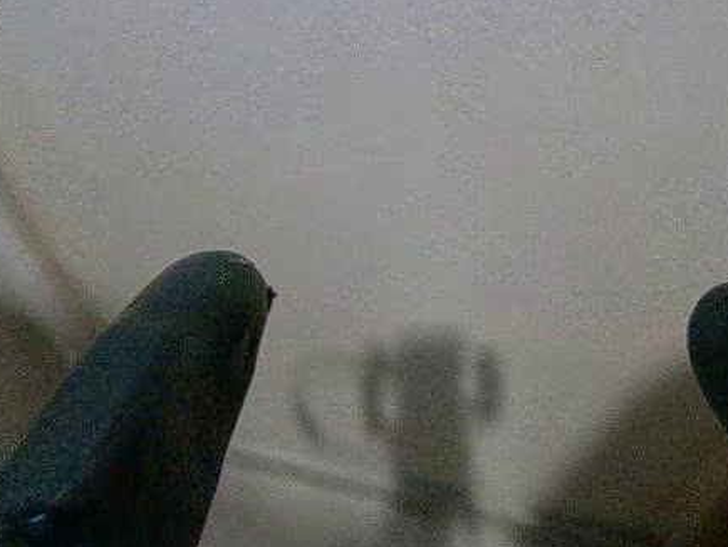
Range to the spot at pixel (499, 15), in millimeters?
About 292 mm
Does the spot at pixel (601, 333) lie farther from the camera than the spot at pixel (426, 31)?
Yes
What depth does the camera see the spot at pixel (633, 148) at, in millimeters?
About 315 mm
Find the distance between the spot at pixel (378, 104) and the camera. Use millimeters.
About 353 mm
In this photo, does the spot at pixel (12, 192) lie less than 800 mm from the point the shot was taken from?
Yes
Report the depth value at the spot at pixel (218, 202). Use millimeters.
About 461 mm
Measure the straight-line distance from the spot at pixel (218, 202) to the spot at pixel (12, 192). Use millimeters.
About 196 mm
